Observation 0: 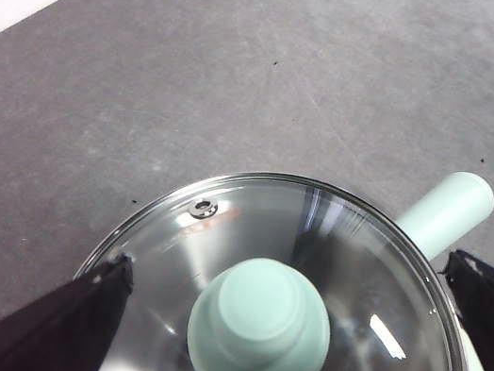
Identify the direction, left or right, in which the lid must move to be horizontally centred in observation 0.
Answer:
left
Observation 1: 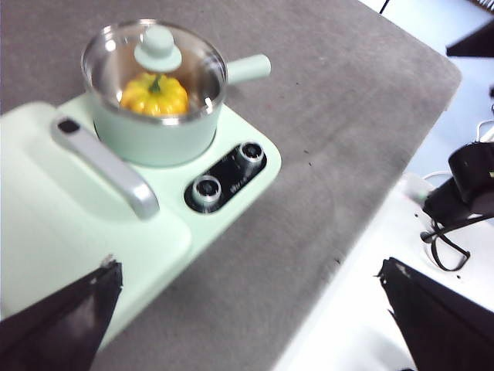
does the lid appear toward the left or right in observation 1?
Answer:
left
